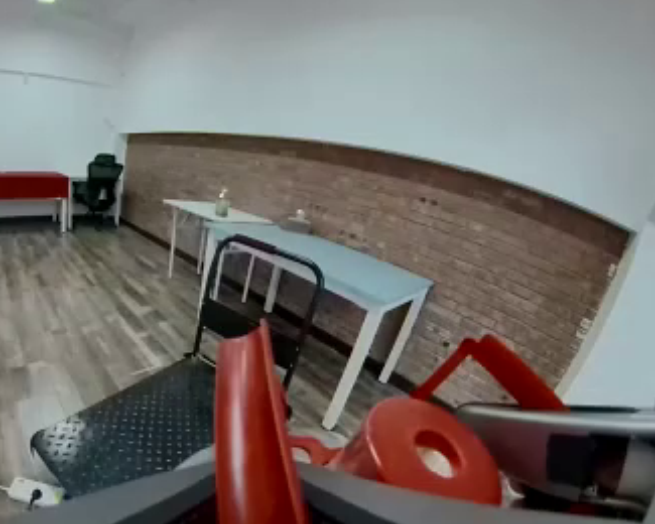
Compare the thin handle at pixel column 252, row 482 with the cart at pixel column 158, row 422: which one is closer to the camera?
the thin handle

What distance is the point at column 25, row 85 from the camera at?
2.48 metres

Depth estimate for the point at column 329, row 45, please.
1.99 metres

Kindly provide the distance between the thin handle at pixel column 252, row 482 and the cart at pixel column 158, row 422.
1.13 metres

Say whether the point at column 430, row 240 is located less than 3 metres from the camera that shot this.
yep

